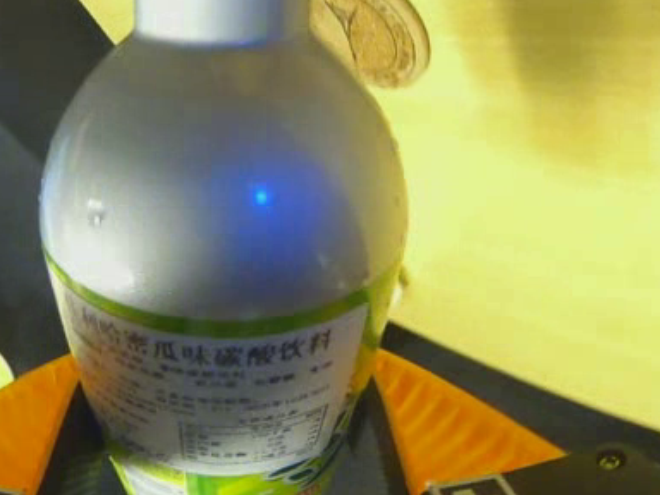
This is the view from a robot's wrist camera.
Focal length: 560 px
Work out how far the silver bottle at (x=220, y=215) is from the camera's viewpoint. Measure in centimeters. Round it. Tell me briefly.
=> The silver bottle at (x=220, y=215) is at a depth of 7 cm.
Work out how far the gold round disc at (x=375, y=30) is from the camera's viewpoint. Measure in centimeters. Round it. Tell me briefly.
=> The gold round disc at (x=375, y=30) is at a depth of 30 cm.
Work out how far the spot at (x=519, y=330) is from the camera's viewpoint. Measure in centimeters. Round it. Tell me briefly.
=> The spot at (x=519, y=330) is at a depth of 50 cm.
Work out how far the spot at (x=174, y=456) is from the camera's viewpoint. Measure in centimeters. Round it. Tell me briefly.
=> The spot at (x=174, y=456) is at a depth of 11 cm.
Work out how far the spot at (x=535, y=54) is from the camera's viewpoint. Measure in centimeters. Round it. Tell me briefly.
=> The spot at (x=535, y=54) is at a depth of 25 cm.
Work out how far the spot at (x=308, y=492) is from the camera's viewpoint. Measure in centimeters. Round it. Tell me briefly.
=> The spot at (x=308, y=492) is at a depth of 14 cm.
